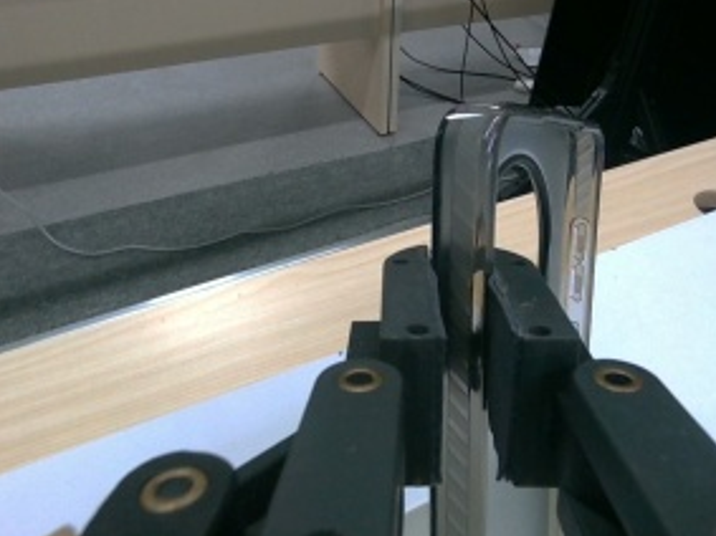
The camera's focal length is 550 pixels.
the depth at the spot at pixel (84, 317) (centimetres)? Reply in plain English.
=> Close to 125 cm.
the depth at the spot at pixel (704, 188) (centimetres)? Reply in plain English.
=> Close to 45 cm.
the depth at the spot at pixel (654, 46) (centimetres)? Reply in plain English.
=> Close to 125 cm.
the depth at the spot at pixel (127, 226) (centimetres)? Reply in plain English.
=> Close to 147 cm.
